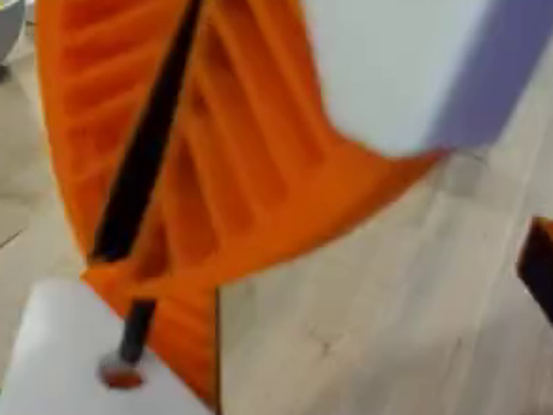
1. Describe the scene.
A ribbed orange piece with a dark slot running through it fills much of the upper left, close to the camera. White parts sit at the lower left and upper right, the latter with a purple side. Behind them is a pale, wood-like surface.
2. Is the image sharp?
No, it's rather blurry.
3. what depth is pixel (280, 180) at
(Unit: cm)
11.6 centimeters
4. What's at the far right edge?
It's a partly visible orange and black object.
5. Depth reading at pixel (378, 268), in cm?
44.0 centimeters
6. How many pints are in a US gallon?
8 pints
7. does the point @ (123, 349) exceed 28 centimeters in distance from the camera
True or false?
false
